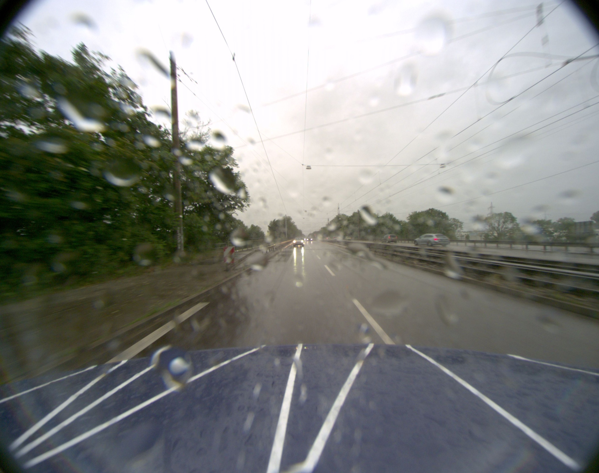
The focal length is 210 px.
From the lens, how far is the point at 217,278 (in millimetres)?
8498

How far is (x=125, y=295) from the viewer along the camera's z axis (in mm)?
6060

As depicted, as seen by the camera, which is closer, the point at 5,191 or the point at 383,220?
the point at 5,191

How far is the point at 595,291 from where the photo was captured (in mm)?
5246

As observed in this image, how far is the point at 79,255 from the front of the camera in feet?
20.8

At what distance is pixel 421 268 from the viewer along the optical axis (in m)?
9.93

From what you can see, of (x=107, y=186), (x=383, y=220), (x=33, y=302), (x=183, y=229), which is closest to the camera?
(x=33, y=302)

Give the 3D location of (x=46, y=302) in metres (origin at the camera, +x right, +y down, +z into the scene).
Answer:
(-6.68, 1.66, 5.52)

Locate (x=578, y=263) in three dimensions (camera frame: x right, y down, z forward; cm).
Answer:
(1499, 132, 1135)

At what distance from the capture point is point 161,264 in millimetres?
10717

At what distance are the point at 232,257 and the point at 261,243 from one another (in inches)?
978

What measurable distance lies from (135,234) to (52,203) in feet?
13.0

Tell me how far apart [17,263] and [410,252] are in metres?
19.9

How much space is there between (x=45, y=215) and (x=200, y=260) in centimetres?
843

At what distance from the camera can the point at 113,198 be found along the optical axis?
6850 millimetres

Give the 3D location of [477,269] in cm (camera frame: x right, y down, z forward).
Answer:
(730, 128, 871)

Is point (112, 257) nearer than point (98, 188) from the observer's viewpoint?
No

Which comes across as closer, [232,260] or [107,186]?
[107,186]

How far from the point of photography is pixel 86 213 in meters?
6.44

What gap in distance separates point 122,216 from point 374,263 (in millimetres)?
11858

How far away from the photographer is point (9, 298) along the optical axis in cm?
511

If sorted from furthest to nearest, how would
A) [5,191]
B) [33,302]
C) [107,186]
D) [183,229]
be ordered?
[183,229], [107,186], [33,302], [5,191]

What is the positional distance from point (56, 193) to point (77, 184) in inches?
22.4
